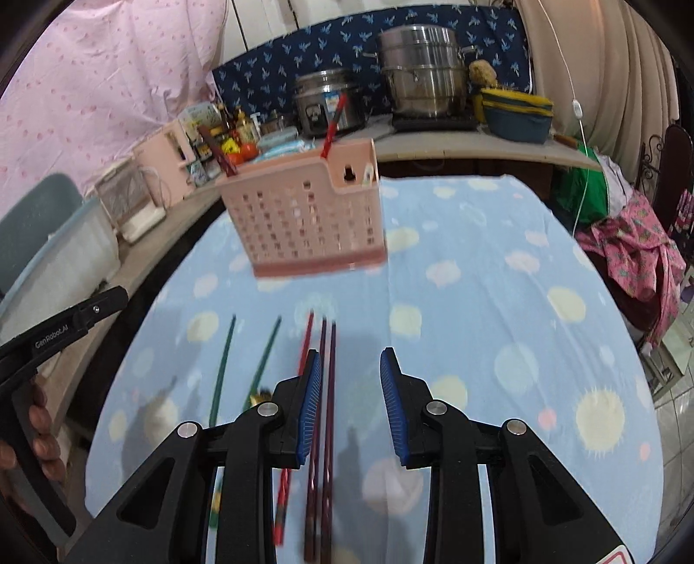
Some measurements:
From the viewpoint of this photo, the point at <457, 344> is 234 millimeters away.
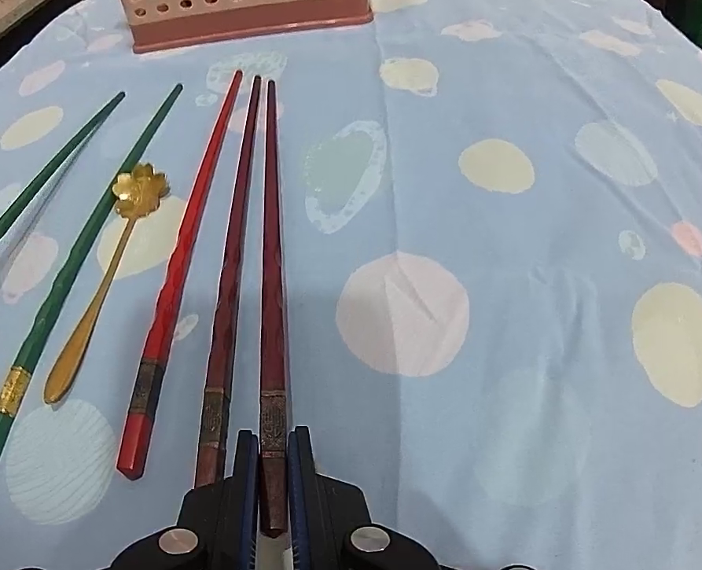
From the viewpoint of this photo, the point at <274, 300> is 169 millimeters away.
